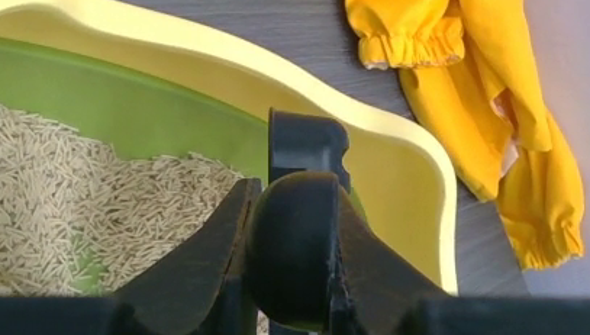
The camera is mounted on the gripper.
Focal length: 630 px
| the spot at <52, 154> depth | 30 cm |
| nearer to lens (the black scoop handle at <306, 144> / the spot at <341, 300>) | the spot at <341, 300> |
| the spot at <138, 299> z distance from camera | 8 cm |
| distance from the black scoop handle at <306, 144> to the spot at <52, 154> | 15 cm |
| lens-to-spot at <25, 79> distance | 27 cm |
